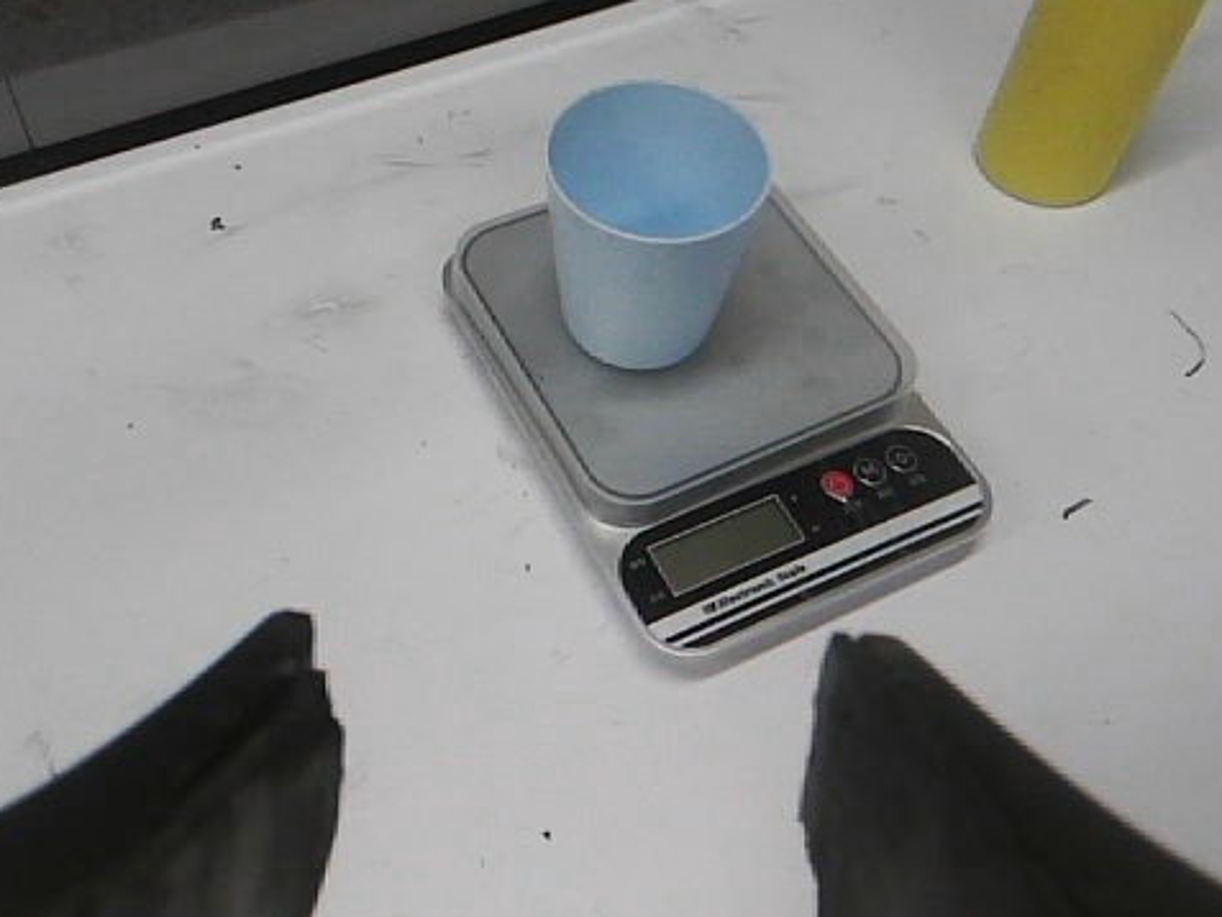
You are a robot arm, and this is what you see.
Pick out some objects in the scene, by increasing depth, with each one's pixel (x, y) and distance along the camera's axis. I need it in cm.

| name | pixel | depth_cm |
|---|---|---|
| digital kitchen scale | [736, 498] | 45.1 |
| light blue cup | [657, 190] | 46.2 |

